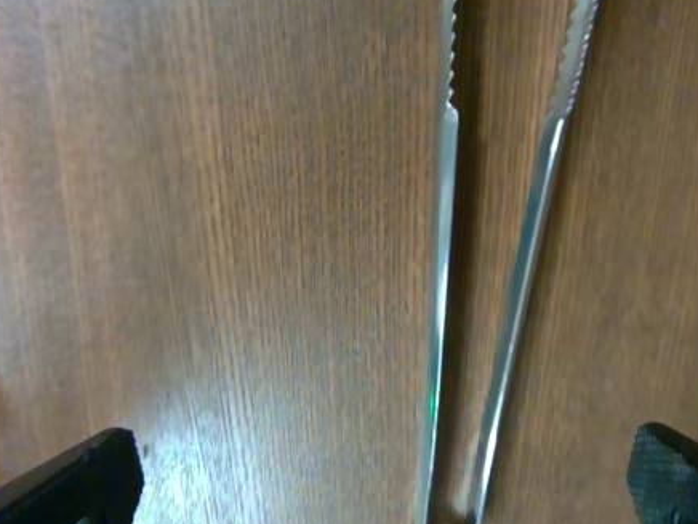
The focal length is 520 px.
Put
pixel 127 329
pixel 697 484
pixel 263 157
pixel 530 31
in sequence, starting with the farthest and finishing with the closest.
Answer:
pixel 127 329 > pixel 263 157 > pixel 530 31 > pixel 697 484

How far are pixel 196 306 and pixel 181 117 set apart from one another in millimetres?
66

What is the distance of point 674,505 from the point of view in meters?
0.078

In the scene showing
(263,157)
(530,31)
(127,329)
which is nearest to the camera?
(530,31)

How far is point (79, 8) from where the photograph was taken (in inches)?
6.63

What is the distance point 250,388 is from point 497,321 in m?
0.096

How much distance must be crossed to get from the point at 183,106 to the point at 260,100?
0.083 ft

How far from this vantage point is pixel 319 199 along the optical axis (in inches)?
6.97

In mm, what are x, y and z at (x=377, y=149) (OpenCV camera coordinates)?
(9, -37, 170)

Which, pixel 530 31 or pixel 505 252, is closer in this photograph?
pixel 530 31

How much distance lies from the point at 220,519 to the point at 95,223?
131 mm

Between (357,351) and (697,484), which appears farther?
(357,351)

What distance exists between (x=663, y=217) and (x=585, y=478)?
4.18 inches

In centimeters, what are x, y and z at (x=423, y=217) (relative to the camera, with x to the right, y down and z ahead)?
(2.5, -1.5, 17.5)

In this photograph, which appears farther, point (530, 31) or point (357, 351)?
point (357, 351)

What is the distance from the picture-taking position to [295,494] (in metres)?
0.214

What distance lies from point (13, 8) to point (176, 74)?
5.4 cm

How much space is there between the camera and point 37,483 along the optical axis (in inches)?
2.93

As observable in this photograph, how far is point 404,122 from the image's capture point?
0.167m

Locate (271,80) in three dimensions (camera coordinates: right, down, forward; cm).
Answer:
(-2.4, -5.7, 16.8)

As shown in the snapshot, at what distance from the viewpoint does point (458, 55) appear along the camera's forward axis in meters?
0.159

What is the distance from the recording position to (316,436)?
204mm

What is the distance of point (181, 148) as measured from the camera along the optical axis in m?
0.177
